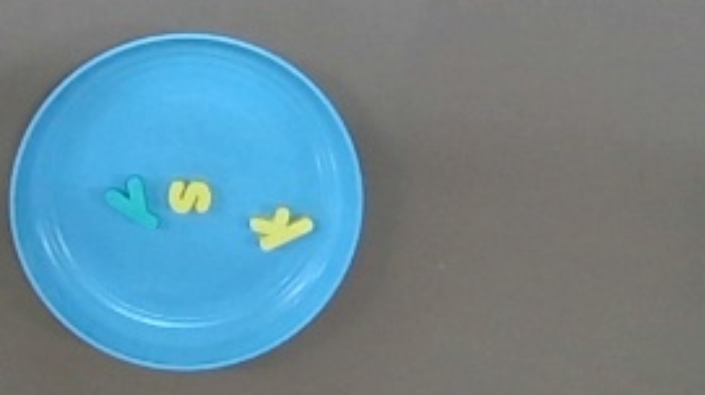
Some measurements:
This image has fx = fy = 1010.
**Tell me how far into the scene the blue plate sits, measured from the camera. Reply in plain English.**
It's 594 millimeters away.

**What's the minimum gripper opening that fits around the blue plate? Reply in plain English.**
Roughly 198 millimeters.

